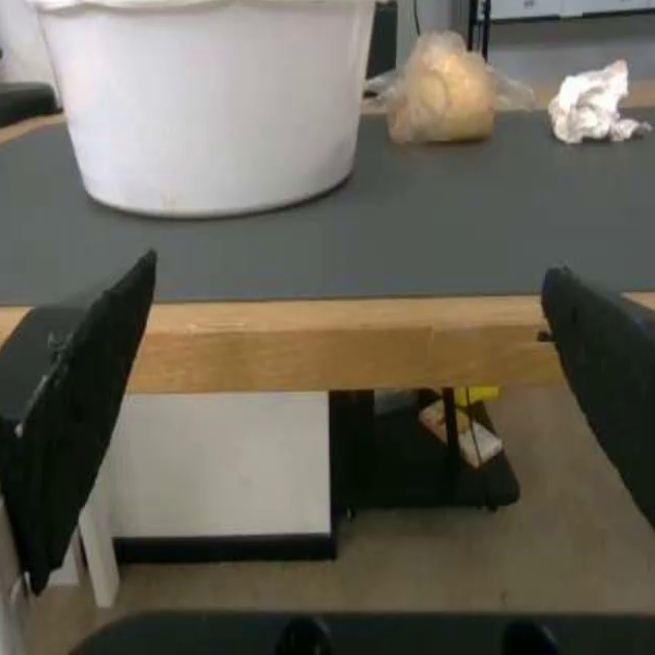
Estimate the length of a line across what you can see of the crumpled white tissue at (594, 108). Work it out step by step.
Real span ≈ 6.7 cm
Opposite edges: (549, 123), (623, 100)
Span in the image = √((623 - 549)² + (123 - 100)²) = 77 px
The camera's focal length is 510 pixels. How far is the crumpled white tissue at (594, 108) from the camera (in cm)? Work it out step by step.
Depth = focal length × real span / span in the image = 510 × 6.7 / 77 = 44.4 cm
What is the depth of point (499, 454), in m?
1.243
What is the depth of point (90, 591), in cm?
108.3
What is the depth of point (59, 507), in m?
0.089
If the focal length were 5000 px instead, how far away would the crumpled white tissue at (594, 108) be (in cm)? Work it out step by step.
Depth = focal length × real span / span in the image = 5000 × 6.7 / 77 = 435.1 cm
